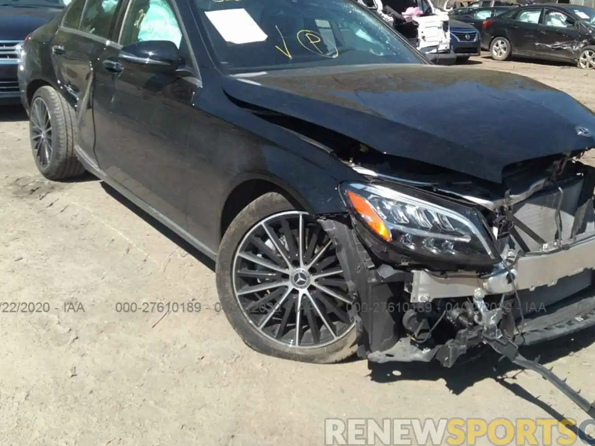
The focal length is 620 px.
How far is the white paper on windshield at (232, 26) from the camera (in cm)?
361.5
